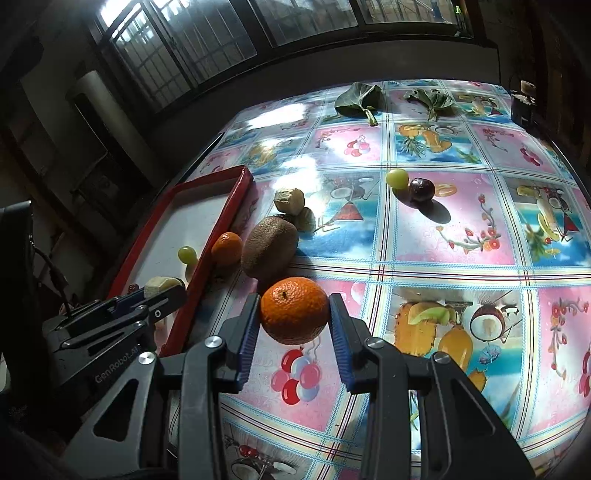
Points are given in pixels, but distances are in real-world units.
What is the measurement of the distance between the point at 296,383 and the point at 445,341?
0.372 feet

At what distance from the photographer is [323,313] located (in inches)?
4.18

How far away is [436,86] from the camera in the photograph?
33.0cm

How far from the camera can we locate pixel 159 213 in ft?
1.248

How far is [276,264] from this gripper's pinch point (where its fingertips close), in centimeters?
7.4

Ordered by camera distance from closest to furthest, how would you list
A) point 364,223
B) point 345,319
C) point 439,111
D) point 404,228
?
point 345,319 → point 404,228 → point 364,223 → point 439,111

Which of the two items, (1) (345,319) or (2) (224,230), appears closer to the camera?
(1) (345,319)

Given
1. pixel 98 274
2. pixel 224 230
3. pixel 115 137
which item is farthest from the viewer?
pixel 98 274

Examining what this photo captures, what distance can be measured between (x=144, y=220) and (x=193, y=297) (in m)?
0.336

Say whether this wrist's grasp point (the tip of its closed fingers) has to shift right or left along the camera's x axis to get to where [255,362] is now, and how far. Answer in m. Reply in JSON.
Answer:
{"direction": "left", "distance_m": 0.033}

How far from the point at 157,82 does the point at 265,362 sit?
2265 millimetres

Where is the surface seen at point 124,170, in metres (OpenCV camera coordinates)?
(-1.323, -0.575, 1.355)

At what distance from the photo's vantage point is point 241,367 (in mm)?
69

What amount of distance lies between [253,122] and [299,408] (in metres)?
0.599

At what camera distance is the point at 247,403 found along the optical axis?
147 mm

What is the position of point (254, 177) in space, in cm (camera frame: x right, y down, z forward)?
(-6.1, -10.7, 35.1)

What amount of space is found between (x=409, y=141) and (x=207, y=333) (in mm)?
348

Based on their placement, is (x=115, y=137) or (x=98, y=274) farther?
(x=98, y=274)

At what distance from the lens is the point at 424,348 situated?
0.422 feet

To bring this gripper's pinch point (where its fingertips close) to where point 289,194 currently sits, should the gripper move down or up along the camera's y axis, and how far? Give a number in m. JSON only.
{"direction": "up", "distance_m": 0.089}

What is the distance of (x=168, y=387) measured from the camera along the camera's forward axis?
2.31 inches

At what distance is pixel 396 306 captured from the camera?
0.156 metres

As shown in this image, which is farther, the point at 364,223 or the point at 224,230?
the point at 224,230

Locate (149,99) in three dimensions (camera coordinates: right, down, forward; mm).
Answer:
(-1327, -1326, 1468)

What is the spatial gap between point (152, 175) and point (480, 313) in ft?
6.869

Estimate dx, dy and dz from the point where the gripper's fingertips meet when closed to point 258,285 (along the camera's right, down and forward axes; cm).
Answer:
(-3.5, 0.4, 8.7)

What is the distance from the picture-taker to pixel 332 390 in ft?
0.441
